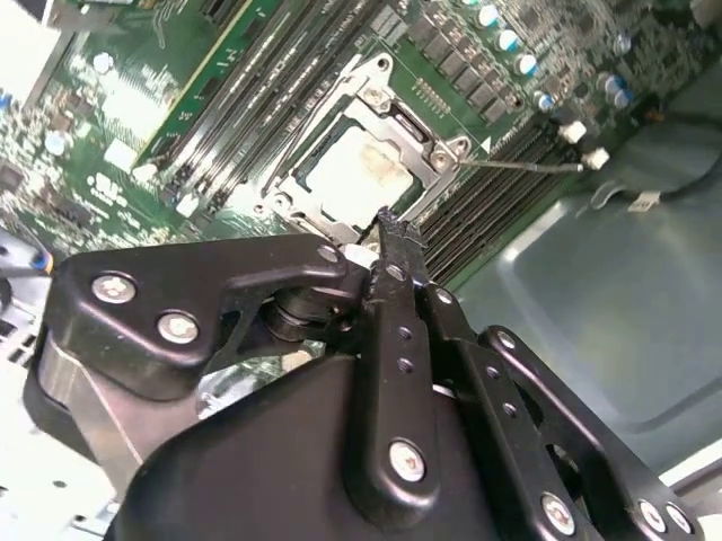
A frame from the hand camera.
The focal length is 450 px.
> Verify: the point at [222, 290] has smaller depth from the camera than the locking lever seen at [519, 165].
yes
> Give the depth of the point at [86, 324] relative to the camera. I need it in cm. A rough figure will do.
~6 cm
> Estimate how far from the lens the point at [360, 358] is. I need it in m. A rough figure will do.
~0.09 m
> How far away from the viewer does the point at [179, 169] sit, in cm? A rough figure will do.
~22 cm
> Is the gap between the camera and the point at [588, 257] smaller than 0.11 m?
no
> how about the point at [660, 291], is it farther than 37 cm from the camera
no
